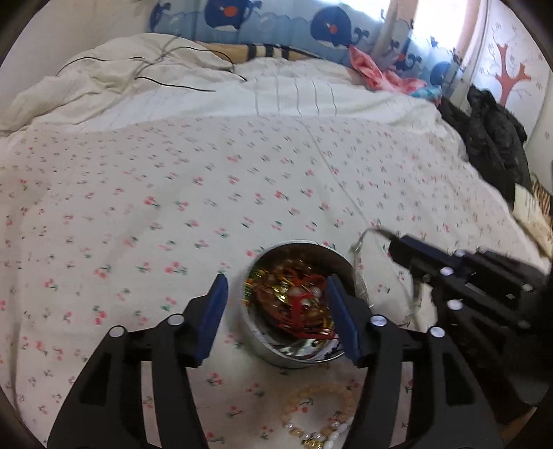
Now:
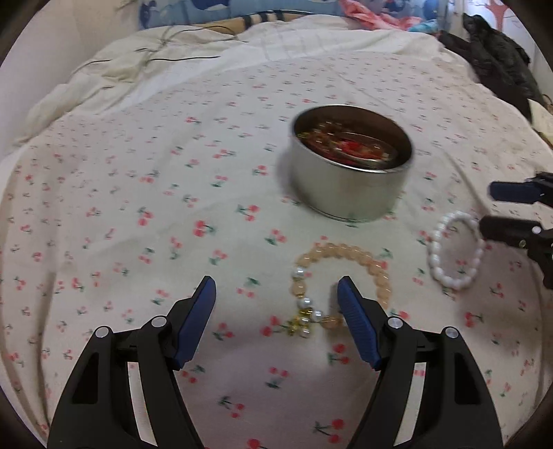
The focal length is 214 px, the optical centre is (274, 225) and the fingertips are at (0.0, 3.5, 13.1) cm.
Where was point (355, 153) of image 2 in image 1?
[302, 319]
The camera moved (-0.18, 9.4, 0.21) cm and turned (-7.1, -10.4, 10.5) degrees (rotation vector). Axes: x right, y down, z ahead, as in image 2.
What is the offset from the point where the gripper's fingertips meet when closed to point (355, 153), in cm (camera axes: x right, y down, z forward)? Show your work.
In image 1: (302, 319)
Lens distortion: too large to triangulate
Depth ~ 13.7 cm
Right of the camera ~ 5.7 cm
Down from the camera ~ -5.1 cm
Offset = (right, down, depth) - fingertips = (5.7, -5.1, 13.7) - (0.0, 3.5, 13.1) = (5.7, -8.6, 0.6) cm
Between the fingers? no
